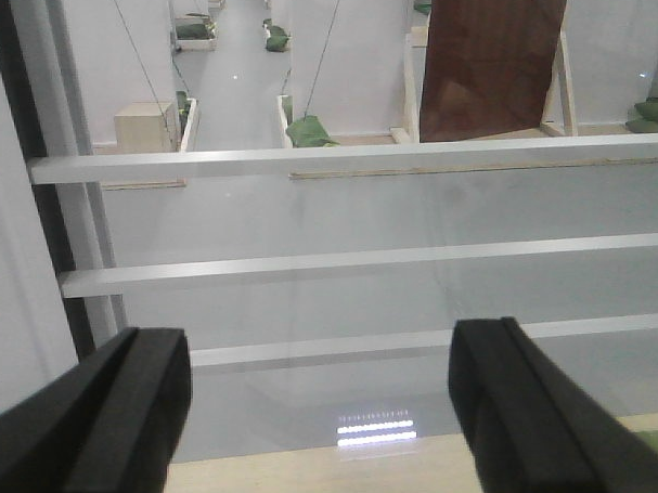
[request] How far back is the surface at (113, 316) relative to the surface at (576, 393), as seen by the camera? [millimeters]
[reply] 244
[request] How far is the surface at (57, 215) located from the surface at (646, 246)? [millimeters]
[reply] 373
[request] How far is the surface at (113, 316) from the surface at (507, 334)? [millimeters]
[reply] 285
